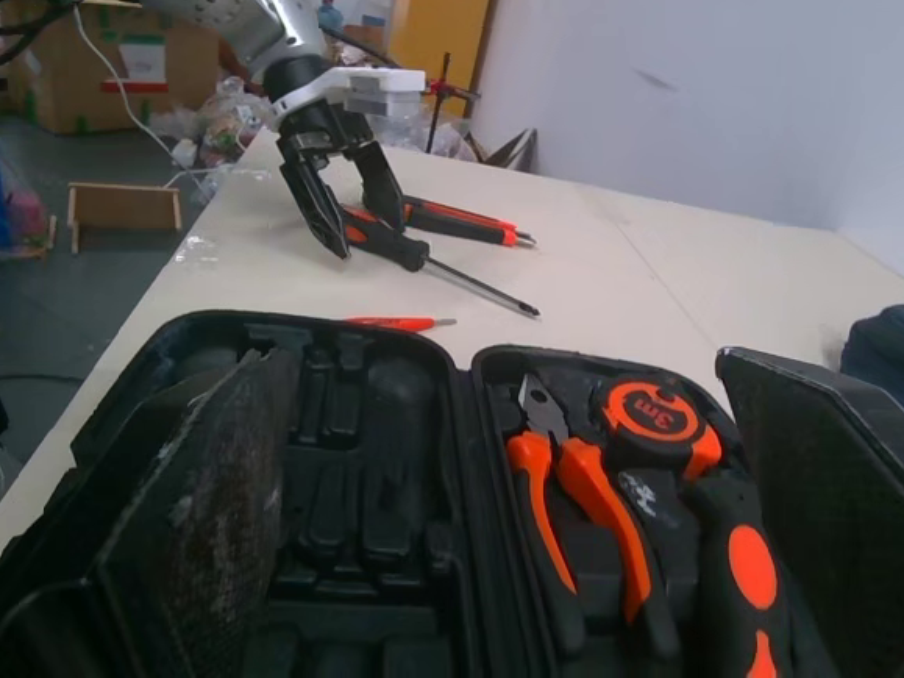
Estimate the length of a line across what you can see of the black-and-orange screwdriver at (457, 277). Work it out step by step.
Real size ≈ 15.6 cm
Opposite edges: (344, 221), (534, 316)
Size in pixels = √((534 - 344)² + (316 - 221)²) = 212 px
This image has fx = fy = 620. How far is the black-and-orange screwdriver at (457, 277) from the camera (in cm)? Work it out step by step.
Distance from the camera = focal length × real size / size in pixels = 620 × 15.6 / 212 = 45.6 cm
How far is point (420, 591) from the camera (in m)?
0.213
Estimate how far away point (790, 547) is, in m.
0.078
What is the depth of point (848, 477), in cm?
6.7
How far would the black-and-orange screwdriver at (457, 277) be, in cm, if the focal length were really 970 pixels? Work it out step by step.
Distance from the camera = focal length × real size / size in pixels = 970 × 15.6 / 212 = 71.4 cm
